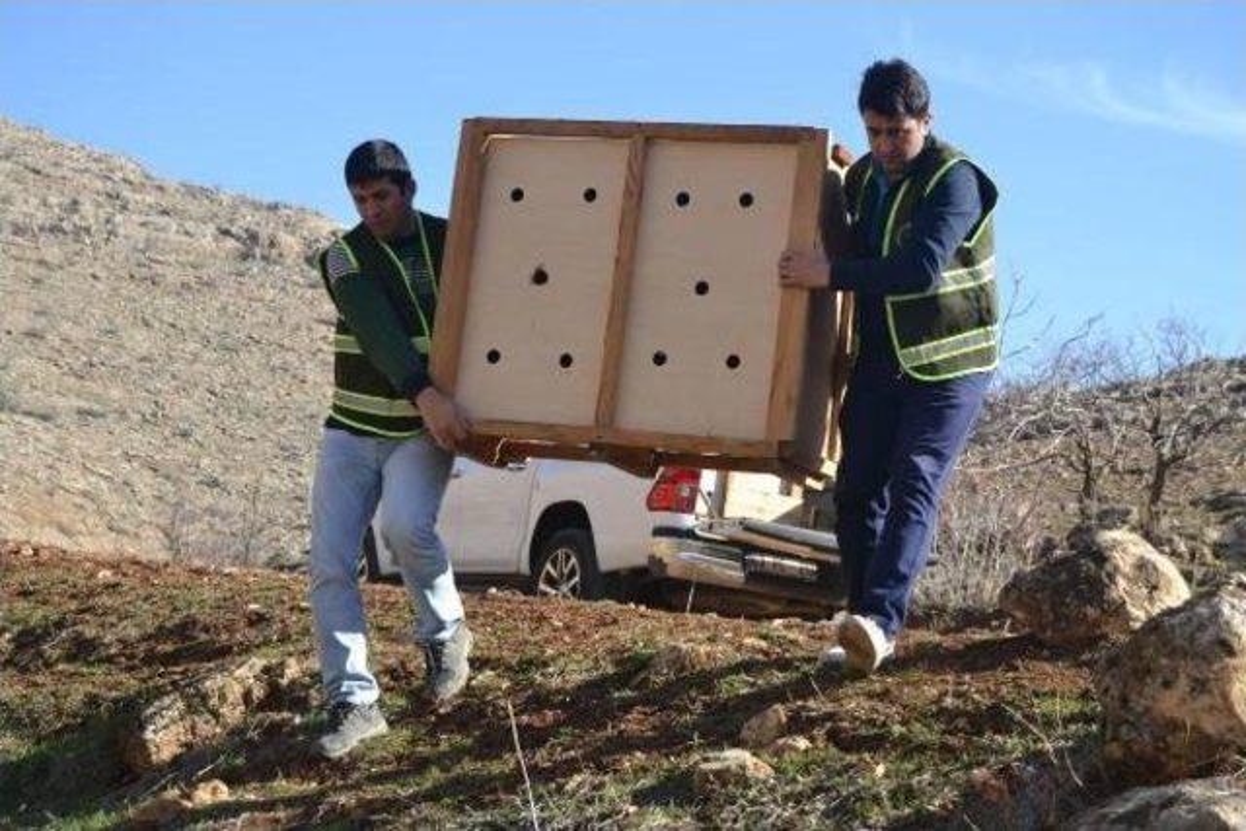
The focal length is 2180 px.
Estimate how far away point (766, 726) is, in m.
6.336
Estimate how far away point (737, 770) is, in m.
5.949
